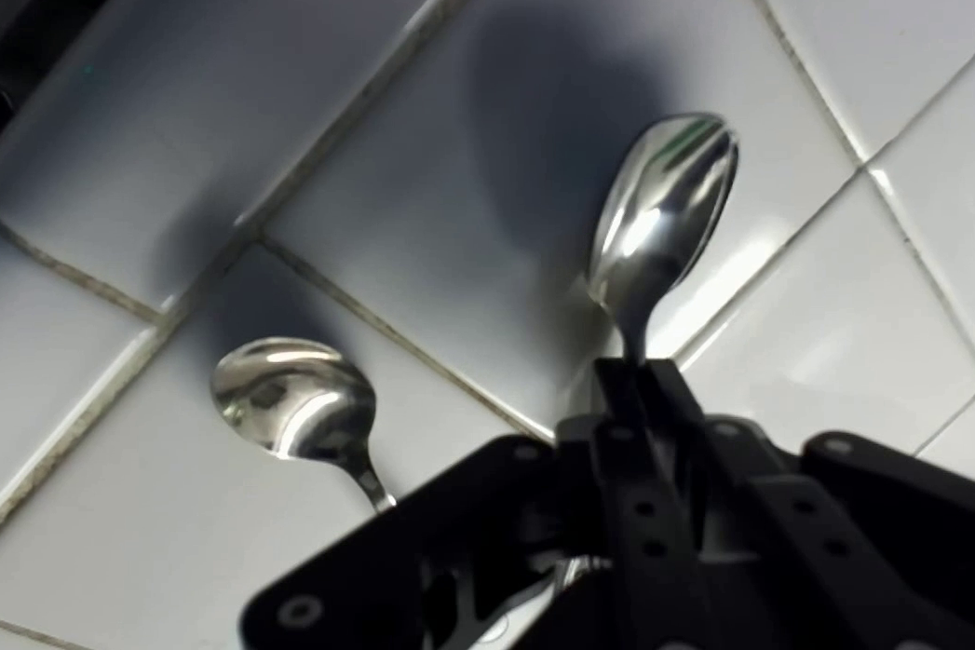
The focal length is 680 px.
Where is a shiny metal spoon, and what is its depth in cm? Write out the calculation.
Pixel: (666, 199)
Endpoints: (609, 314), (709, 114)
Size in pixels = sqrt((709 - 609)^2 + (314 - 114)^2) = 224 px
True size ≈ 4.9 cm
Distance from the camera = focal length * true size / size in pixels = 680 * 4.9 / 224 = 14.9 cm
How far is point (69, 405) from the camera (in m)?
0.14
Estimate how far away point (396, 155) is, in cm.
14.2
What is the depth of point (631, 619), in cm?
7.4
